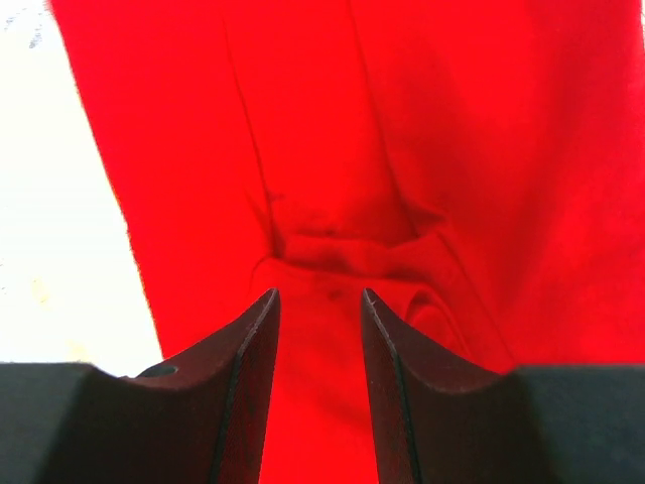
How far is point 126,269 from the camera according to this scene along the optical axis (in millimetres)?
227

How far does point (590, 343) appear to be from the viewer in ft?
0.551

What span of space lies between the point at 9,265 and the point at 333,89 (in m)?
0.230

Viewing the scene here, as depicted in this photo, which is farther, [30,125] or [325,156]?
[30,125]

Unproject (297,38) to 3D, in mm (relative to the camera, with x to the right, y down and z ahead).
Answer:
(-11, -92, 175)

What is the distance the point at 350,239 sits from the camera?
17.8 centimetres

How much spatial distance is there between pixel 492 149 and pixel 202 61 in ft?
0.452

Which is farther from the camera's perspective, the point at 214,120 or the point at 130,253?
the point at 130,253

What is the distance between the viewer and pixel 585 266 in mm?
163

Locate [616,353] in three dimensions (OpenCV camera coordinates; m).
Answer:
(0.124, 0.045, 0.166)

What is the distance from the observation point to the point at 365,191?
0.179 meters

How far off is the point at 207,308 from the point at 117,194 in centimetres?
7.9

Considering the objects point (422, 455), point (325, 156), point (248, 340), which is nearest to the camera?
point (422, 455)

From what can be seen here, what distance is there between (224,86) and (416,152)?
0.095m

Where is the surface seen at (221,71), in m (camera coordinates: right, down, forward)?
(-0.048, -0.082, 0.185)

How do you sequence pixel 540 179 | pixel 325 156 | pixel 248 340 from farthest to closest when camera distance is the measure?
pixel 325 156 > pixel 540 179 > pixel 248 340

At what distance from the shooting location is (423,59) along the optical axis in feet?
0.535

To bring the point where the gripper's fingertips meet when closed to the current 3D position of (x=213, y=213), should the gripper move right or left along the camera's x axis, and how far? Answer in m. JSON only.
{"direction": "left", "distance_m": 0.053}

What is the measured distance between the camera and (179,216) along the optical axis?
0.666 ft

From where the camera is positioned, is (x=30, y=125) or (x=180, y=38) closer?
(x=180, y=38)

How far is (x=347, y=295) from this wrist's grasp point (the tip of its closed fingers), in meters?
0.034

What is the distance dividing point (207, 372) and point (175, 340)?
0.536 feet

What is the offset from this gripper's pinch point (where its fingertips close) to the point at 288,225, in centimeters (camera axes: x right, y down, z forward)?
(-1.5, -2.9, 4.0)

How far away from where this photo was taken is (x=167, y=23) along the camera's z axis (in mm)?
185

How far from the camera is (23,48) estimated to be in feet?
0.699

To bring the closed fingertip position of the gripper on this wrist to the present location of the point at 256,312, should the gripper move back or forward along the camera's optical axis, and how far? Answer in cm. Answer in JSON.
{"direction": "back", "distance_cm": 3.2}

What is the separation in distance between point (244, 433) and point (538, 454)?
6.5cm
